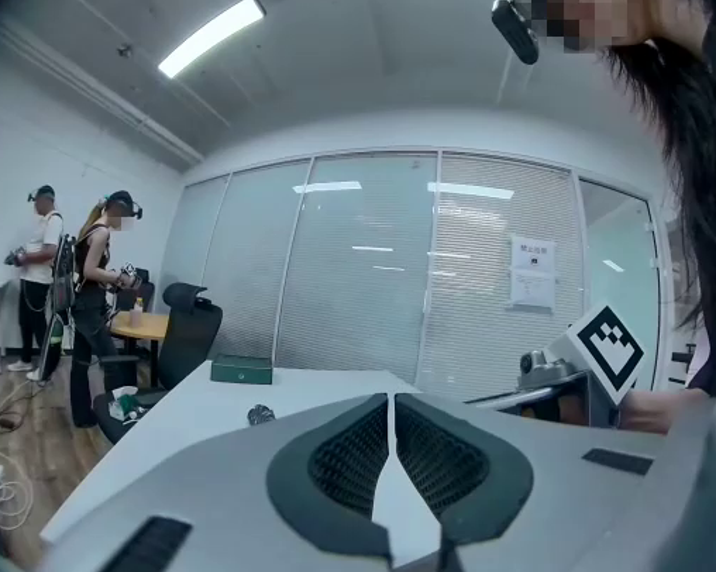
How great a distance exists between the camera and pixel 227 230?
76.57 inches

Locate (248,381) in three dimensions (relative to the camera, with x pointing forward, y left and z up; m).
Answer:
(0.762, 0.437, -0.368)

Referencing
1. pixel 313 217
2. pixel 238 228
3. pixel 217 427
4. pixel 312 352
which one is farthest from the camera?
pixel 238 228

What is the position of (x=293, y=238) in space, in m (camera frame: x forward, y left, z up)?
(1.670, 0.514, 0.375)

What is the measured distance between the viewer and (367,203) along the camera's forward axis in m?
1.52

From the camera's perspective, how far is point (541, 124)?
115.9 centimetres

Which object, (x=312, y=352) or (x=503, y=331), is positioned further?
(x=312, y=352)

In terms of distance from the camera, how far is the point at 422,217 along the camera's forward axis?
4.518ft

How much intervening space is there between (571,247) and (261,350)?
2.42 m

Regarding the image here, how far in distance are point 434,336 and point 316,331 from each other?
811 mm

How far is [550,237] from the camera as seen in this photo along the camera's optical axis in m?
1.07

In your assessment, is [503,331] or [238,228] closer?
[503,331]

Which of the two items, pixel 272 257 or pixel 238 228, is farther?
pixel 238 228

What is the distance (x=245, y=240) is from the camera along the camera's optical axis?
183.8 centimetres

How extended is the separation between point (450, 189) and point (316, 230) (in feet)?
3.39

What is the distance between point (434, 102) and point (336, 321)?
6.781 feet

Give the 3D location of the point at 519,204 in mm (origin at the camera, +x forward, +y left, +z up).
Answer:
(1168, -1094, 578)

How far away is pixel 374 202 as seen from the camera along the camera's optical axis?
59.26 inches

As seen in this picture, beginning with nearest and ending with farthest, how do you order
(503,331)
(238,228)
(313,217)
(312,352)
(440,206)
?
(503,331), (440,206), (312,352), (313,217), (238,228)

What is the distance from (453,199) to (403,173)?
0.42m

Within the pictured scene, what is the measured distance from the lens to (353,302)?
1438mm

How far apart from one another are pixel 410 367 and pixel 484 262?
2.689 feet

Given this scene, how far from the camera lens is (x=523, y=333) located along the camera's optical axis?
1.06m
